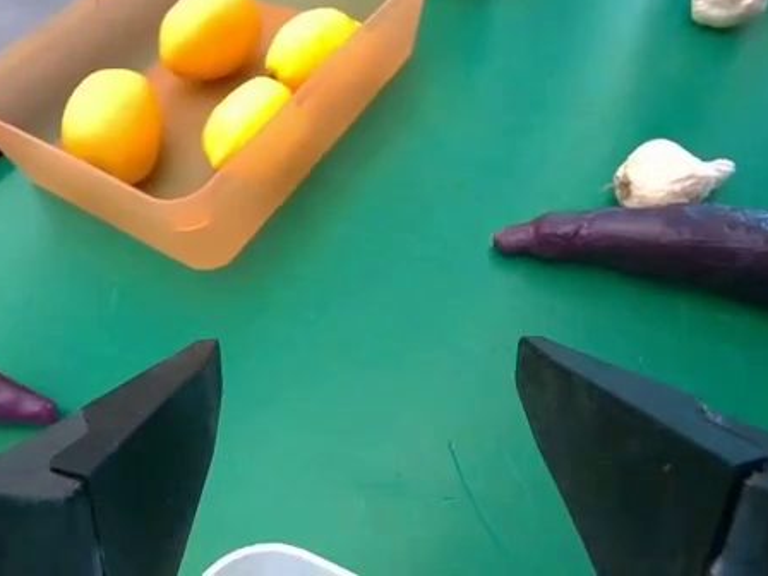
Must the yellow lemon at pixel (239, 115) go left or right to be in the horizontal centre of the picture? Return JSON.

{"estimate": "right"}

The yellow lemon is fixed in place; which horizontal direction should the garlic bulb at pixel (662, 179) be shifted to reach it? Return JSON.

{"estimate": "left"}

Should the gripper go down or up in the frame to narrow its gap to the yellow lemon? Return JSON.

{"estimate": "up"}

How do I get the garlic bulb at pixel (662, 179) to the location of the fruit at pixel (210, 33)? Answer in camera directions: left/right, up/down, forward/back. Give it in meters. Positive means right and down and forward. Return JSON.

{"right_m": -0.240, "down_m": -0.113, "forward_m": 0.096}

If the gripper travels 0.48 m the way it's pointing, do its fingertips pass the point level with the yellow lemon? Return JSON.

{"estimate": true}

